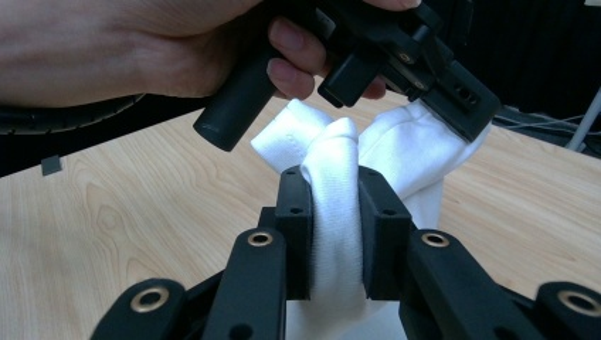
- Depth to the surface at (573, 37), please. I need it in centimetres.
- About 154.1 centimetres
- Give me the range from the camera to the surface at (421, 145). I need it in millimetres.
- About 155 millimetres
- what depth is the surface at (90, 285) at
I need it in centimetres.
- About 25.8 centimetres
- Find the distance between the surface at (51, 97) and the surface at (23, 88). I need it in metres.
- About 0.008 metres
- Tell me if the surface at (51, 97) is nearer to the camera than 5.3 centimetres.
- No
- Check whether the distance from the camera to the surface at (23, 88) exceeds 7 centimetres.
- Yes
